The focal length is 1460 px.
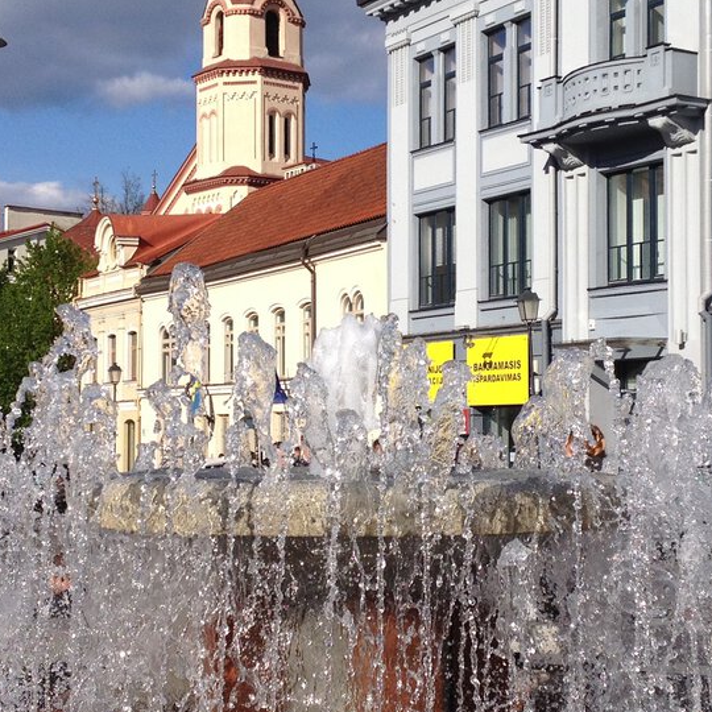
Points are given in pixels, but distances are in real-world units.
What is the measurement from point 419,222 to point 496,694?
28974mm

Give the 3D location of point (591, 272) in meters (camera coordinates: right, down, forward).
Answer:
(4.63, -1.65, 28.64)

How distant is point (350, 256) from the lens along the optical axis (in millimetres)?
38869

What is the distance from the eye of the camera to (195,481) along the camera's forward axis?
5321mm

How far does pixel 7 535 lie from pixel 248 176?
174ft

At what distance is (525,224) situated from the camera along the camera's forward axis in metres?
30.9

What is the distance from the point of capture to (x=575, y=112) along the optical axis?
27484 mm

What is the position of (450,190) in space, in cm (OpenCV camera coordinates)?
(214, -376, 3317)

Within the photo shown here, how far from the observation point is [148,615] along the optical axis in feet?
23.9

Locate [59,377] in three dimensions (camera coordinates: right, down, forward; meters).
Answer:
(-1.58, 0.12, 7.89)

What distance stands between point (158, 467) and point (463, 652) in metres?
1.75

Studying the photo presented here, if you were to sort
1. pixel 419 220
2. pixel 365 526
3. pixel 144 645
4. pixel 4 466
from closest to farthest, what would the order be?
pixel 365 526 < pixel 144 645 < pixel 4 466 < pixel 419 220

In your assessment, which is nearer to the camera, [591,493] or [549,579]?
[591,493]

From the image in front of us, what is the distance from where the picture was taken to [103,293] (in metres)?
57.6

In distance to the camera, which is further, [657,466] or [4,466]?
[4,466]

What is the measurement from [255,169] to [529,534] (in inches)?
2309

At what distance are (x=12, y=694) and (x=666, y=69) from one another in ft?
64.0

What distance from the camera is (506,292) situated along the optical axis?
31.4 m

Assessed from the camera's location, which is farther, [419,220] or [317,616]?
[419,220]

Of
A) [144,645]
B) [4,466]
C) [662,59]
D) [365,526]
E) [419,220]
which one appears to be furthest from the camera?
[419,220]

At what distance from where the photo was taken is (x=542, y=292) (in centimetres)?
2973

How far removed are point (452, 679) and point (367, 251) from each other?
32222 millimetres

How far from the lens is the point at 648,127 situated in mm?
26633
